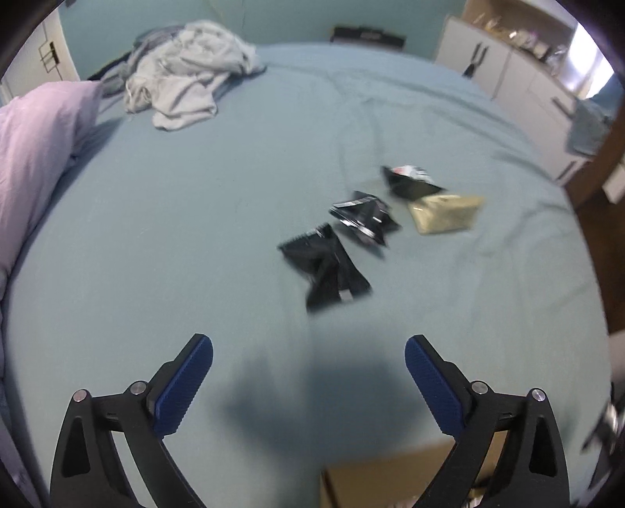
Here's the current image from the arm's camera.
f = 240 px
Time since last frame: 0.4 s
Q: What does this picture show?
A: A two-fingered gripper is held over a bed with a pale blue sheet, where a few small dark and gold packets are lying.
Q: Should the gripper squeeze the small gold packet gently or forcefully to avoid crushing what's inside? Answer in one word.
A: Gently
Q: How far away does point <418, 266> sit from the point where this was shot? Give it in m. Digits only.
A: 0.21
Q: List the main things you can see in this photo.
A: There are small wrapped packets, a bed with a sheet, a pillow, a crumpled pile of cloth, white cabinets, a cardboard box and two gripper fingers.
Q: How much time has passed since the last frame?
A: 0.4 seconds
